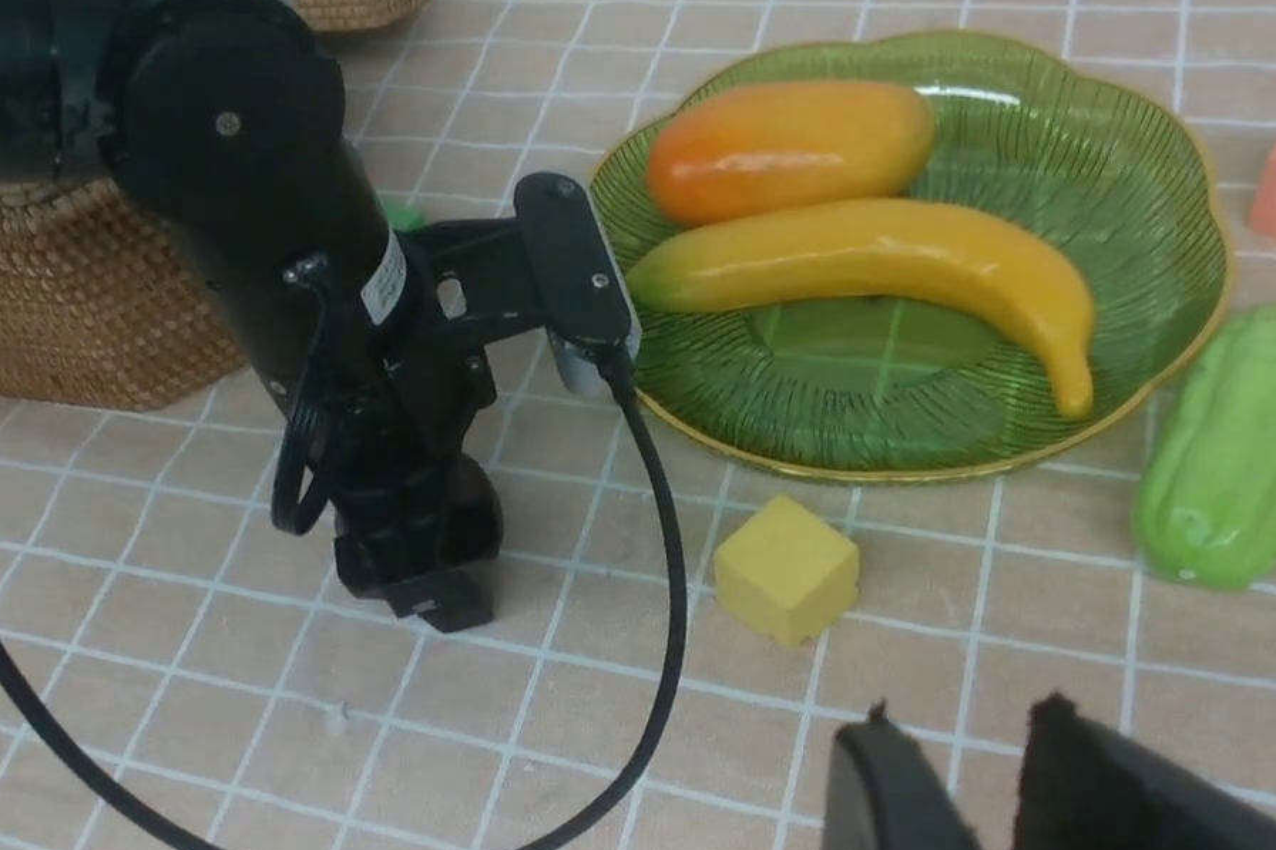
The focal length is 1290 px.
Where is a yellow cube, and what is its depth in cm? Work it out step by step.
Pixel: (783, 565)
Endpoints: (732, 535), (842, 614)
Apparent size = sqrt((842 - 732)**2 + (614 - 535)**2) = 135 px
Actual size ~ 4.8 cm
Depth = focal length * actual size / apparent size = 1290 * 4.8 / 135 = 45.9 cm
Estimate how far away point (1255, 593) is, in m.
0.43
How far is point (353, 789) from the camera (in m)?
0.46
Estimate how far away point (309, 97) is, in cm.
31.2
